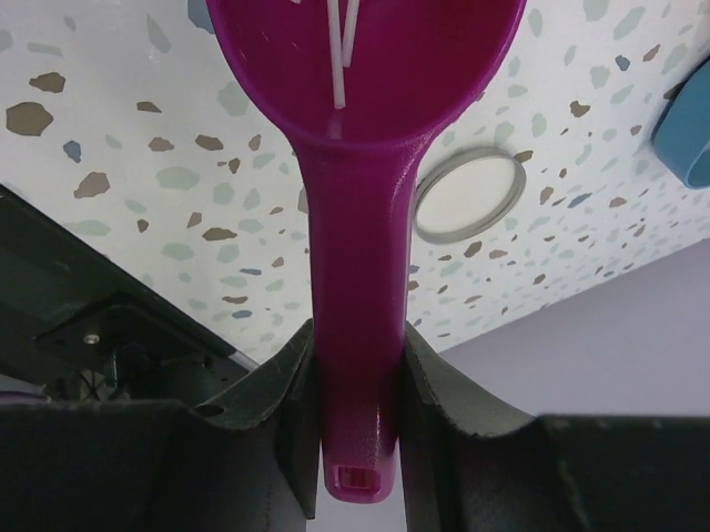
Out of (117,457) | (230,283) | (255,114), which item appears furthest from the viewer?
(230,283)

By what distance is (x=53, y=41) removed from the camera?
0.165m

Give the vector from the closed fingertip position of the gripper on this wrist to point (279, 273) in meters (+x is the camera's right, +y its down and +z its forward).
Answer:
(-0.061, -0.018, 0.174)

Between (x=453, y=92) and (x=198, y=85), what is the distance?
15.8cm

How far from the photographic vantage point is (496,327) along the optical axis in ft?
1.804

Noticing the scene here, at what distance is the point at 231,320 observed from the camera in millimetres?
352

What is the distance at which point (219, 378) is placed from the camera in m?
0.392

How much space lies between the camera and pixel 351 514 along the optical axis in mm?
538

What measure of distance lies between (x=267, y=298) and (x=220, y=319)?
0.042 meters

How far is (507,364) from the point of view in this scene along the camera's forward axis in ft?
1.874

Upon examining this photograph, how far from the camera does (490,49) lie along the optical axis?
0.245 ft

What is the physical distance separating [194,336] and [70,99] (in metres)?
0.209

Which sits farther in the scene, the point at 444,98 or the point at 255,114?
the point at 255,114

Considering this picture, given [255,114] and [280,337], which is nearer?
[255,114]

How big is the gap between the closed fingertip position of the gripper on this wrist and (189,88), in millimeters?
136

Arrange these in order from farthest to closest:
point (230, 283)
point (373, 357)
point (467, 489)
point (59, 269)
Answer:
point (230, 283) → point (59, 269) → point (373, 357) → point (467, 489)

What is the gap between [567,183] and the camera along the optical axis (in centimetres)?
34.9

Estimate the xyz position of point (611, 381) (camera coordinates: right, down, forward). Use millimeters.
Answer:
(304, 134, 530)

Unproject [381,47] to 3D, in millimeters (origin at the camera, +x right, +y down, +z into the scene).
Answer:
(3, -40, 77)

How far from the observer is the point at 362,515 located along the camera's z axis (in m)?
0.534

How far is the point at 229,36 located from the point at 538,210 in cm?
33.9

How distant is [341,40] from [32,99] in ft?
0.560

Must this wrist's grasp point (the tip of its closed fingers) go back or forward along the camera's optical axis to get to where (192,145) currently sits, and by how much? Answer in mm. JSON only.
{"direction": "forward", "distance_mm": 69}

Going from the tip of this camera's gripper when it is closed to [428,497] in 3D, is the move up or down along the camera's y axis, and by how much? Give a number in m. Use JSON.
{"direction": "down", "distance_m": 0.017}

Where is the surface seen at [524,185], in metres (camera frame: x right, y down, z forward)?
(0.118, -0.064, 0.320)

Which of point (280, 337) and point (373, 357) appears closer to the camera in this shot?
point (373, 357)
